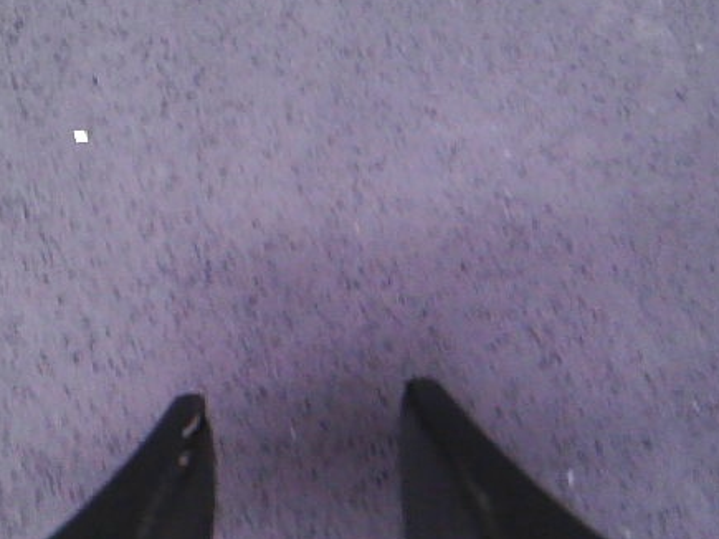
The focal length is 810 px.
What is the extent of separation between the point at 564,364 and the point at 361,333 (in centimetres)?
8.1

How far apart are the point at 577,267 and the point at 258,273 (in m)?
0.13

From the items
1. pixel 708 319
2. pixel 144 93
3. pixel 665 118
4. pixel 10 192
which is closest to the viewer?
pixel 10 192

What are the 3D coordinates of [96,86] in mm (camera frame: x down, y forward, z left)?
(-73, 317, 105)

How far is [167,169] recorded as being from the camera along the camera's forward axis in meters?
0.31

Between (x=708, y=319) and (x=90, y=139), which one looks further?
(x=708, y=319)

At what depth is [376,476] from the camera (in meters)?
0.29

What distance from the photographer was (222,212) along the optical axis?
1.026ft

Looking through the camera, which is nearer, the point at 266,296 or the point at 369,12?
the point at 266,296

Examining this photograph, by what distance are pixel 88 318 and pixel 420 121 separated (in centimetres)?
15.9

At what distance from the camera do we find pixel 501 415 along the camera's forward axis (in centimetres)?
31.3

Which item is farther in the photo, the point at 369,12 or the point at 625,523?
the point at 369,12

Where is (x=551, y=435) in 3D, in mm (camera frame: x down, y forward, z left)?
(62, 316, -71)

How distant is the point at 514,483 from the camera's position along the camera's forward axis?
88mm

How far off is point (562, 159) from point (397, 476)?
155 mm

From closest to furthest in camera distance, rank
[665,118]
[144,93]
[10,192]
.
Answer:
[10,192], [144,93], [665,118]

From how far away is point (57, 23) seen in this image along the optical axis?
1.055 feet

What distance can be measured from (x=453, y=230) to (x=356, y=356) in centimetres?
6.8

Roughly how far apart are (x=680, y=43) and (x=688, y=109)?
36 millimetres

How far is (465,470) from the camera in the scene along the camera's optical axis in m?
0.09

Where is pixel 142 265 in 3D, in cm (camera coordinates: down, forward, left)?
(-0.1, 29.8, 8.0)

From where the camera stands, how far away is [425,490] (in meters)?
0.10

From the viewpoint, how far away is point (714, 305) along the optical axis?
13.87 inches
